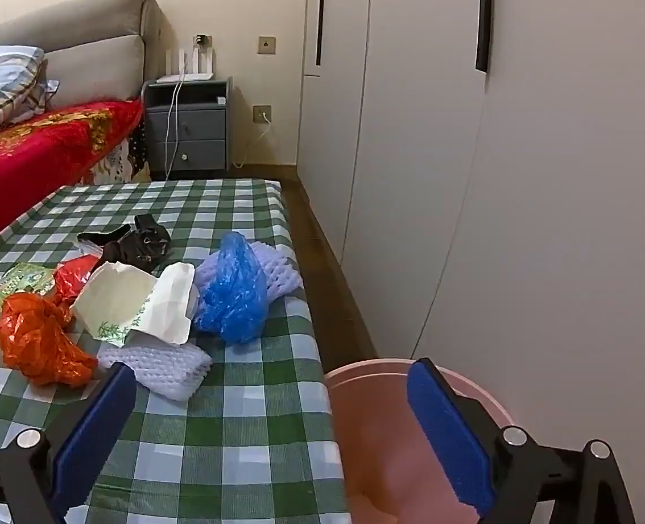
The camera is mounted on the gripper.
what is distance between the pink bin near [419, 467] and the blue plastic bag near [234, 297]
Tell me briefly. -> ~30.9 cm
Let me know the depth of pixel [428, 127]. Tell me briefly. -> Its depth is about 47.5 cm.
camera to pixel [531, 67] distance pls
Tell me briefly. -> Maybe 25.8 cm.
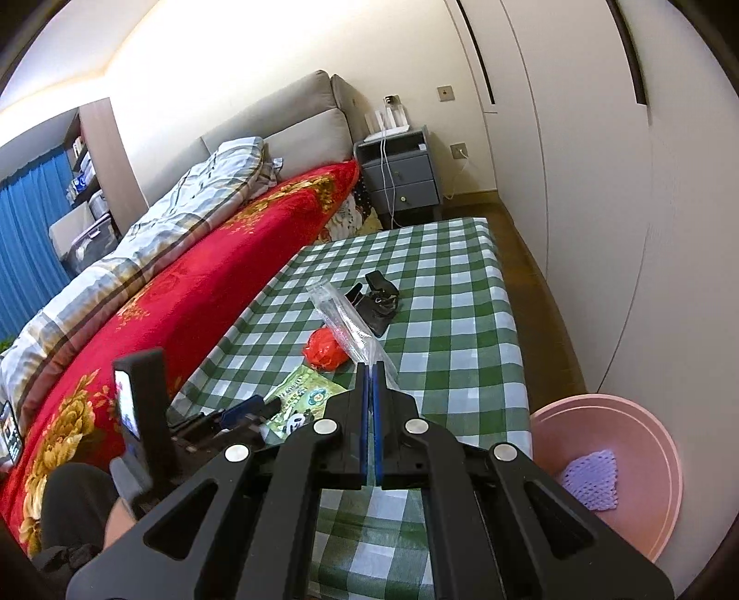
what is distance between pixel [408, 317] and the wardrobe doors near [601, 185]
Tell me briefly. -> ~38.4 cm
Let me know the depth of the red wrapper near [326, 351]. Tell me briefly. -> Its depth is about 35.8 cm.
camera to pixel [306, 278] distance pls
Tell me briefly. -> Maybe 61.4 cm.
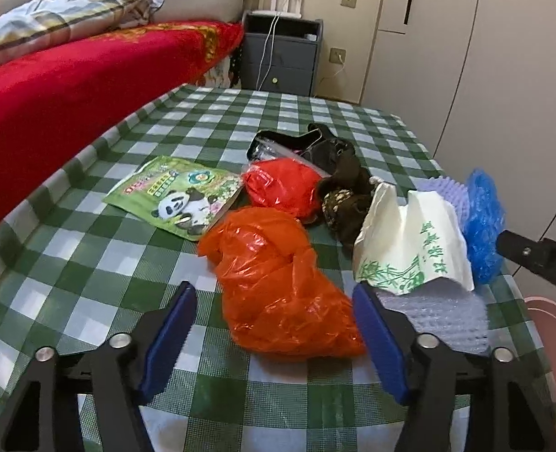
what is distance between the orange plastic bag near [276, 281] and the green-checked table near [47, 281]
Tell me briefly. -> ~17.6 cm
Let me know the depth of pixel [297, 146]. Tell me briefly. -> Its depth is about 29.6 cm.
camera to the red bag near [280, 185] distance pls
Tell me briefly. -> Maybe 23.1 cm.
